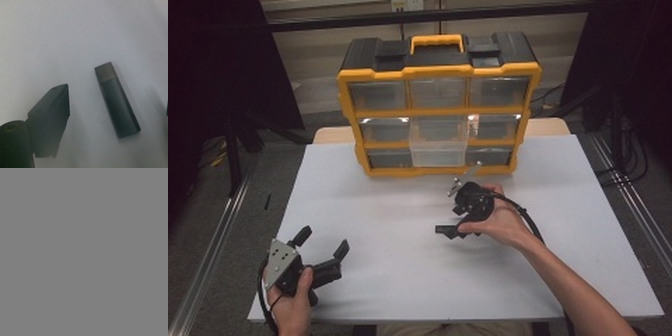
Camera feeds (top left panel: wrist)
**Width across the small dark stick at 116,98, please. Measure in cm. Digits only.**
1.7

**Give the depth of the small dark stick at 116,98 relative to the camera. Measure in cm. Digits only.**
12.1

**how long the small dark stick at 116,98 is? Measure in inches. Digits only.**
2.4

